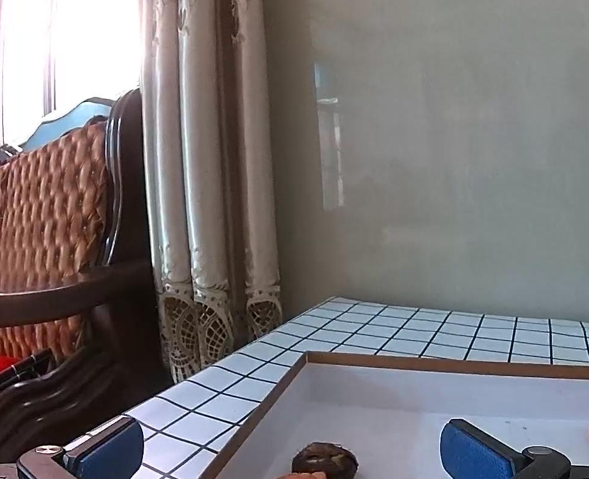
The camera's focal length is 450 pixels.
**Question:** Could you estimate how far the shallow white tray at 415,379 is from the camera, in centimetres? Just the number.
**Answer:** 33.5

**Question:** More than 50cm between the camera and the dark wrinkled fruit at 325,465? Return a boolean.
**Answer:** false

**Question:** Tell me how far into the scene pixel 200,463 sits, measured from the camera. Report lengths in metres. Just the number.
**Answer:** 0.284

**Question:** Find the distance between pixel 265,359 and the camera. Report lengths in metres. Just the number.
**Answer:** 0.477

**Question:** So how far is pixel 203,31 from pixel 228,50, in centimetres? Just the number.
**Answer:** 5.4

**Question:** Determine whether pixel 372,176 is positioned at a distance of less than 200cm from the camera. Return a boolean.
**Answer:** true

